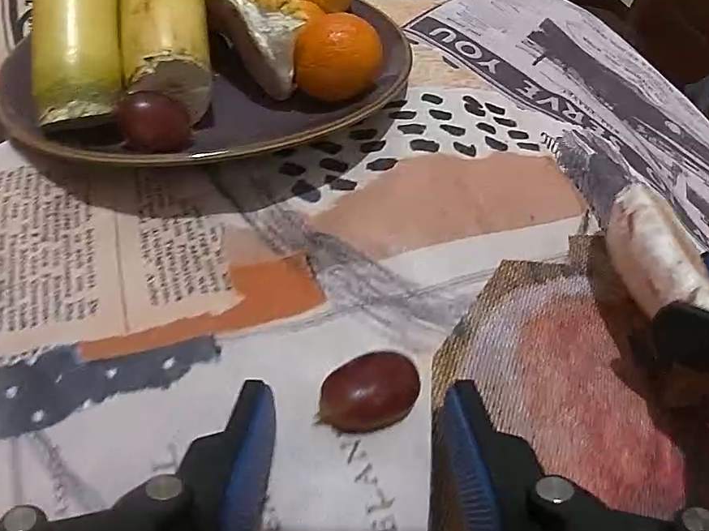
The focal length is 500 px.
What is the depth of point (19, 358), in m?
0.12
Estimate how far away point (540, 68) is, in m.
0.26
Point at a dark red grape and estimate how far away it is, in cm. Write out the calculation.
Location: (370, 392)
Opposite edges: (318, 407), (419, 378)
Span in pixels = √((419 − 318)² + (407 − 378)²) = 105 px
True span ≈ 2.8 cm
Distance = focal length × true span / span in pixels = 500 × 2.8 / 105 = 13.3 cm
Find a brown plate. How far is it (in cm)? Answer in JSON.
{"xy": [362, 103], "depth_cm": 18.3}
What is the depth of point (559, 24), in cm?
32.7
